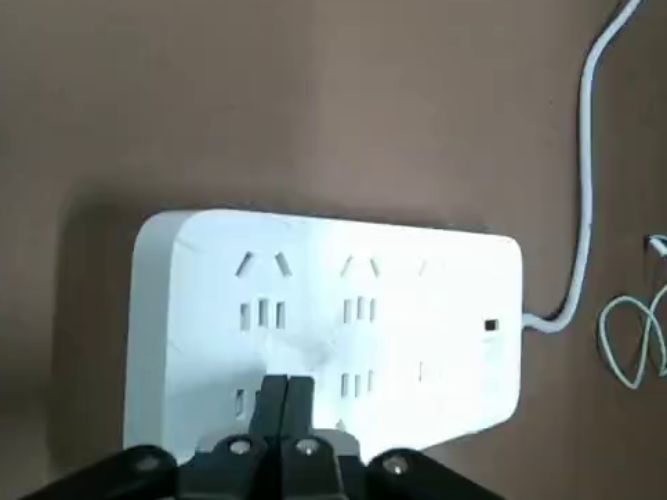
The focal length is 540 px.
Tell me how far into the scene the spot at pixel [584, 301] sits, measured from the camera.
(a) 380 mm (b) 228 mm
(a)
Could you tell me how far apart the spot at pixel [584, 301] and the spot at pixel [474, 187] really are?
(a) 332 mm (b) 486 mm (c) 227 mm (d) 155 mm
(d)
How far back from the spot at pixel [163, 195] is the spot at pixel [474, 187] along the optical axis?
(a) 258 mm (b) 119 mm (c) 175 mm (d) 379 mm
(b)
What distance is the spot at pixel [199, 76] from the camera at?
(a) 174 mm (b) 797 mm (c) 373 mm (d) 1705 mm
(a)
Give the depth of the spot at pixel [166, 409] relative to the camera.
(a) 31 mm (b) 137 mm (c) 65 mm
(b)
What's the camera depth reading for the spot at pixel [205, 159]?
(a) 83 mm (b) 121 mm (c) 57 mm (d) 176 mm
(d)
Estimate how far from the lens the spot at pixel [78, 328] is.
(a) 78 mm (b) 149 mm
(b)
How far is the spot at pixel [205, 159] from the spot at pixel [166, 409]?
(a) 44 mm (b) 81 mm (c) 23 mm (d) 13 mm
(b)
